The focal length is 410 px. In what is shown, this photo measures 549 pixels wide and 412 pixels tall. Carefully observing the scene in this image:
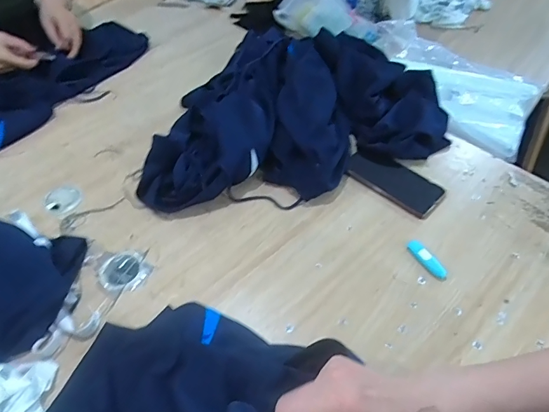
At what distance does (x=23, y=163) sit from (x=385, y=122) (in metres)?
0.65

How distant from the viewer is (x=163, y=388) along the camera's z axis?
0.45 metres

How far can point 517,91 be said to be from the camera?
82.3 cm

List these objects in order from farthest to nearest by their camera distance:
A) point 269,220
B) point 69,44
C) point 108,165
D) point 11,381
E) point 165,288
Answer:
1. point 69,44
2. point 108,165
3. point 269,220
4. point 165,288
5. point 11,381

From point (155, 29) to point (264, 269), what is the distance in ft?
2.30

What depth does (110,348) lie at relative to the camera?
51.4 centimetres

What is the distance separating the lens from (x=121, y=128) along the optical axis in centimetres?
80.6

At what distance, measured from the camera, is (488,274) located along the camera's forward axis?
0.59 meters

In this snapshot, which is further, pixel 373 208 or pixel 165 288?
pixel 373 208

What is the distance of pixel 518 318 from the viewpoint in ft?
1.77

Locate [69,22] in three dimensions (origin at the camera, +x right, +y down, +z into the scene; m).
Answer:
(-0.435, -0.389, 0.876)

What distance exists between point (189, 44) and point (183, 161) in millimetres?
458

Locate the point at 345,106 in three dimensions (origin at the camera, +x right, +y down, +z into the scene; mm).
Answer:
(132, -183, 758)

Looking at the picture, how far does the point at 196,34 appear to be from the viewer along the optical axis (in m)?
1.01

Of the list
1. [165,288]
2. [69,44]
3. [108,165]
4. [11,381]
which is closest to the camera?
[11,381]

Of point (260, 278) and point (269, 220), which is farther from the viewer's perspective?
point (269, 220)

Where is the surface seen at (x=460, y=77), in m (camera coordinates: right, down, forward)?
(0.379, -0.262, 0.838)

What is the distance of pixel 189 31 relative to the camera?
1.00 meters

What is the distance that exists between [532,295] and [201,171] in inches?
19.94

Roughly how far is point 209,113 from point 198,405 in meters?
0.46

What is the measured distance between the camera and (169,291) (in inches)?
23.29

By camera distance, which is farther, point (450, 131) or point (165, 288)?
point (450, 131)

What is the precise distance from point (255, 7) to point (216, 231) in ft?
2.53
